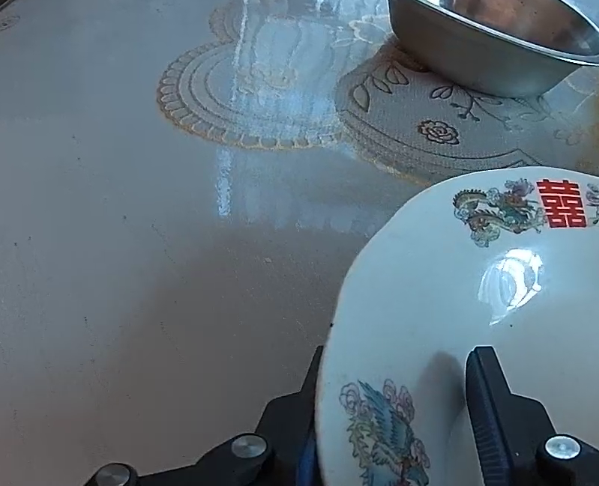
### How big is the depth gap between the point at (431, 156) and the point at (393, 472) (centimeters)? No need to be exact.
about 12 cm

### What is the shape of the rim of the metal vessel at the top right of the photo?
The visible part of the rim is curved.

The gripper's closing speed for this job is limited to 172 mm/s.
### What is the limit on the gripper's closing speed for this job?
172 mm/s.

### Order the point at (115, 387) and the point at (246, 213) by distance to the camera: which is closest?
the point at (115, 387)

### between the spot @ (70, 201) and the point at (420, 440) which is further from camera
the spot @ (70, 201)

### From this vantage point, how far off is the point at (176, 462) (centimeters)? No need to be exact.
about 12 cm

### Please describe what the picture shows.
The picture shows a black gripper with its jaws on either side of the rim of a white plate decorated with colourful designs and a red character, with a metal bowl on a patterned, glossy tabletop behind it.

